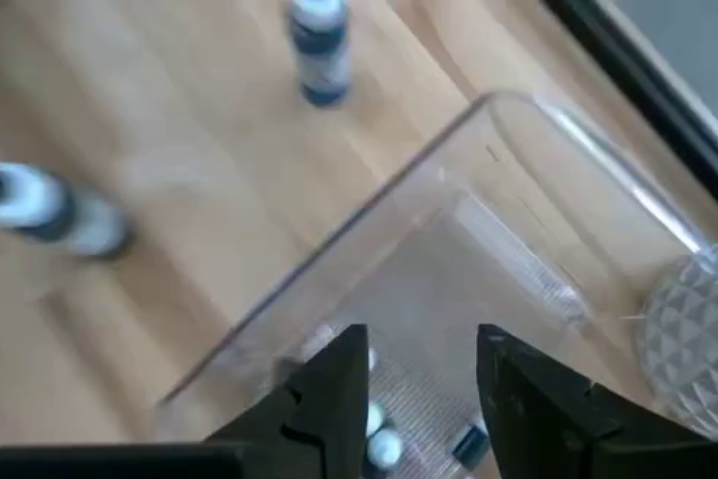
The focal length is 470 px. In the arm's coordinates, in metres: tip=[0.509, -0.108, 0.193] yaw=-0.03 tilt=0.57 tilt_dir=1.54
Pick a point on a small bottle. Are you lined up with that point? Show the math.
Small bottle: pixel (313, 21)
Spot straight below the gripper: (399, 354)
Offset right in the picture: about -0.046 m
Offset up in the picture: about 0.167 m
Picture right, in the arm's axes = (cos(yaw), sin(yaw)) = (cos(-0.03), sin(-0.03)) = (1.000, -0.030)
Picture up, in the arm's axes = (-sin(yaw), cos(yaw)) = (0.030, 1.000)
Move = offset right * picture right + offset up * picture up = -0.046 * (1.000, -0.030) + 0.167 * (0.030, 1.000) = (-0.041, 0.168) m
Target = tip + move = (0.509, -0.108) + (-0.041, 0.168) = (0.468, 0.060) m
Distance to move = sqrt((-0.041)^2 + 0.168^2) = 0.173 m
Lined up (within 0.02 m)? 0.173 >= 0.02, so no
